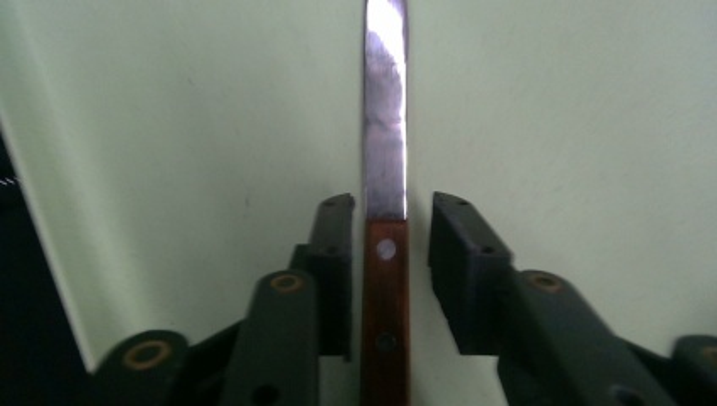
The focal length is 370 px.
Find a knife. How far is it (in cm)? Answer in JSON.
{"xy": [384, 323], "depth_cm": 9.4}
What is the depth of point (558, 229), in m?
0.12
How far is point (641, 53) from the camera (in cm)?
12.1
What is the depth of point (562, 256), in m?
0.12
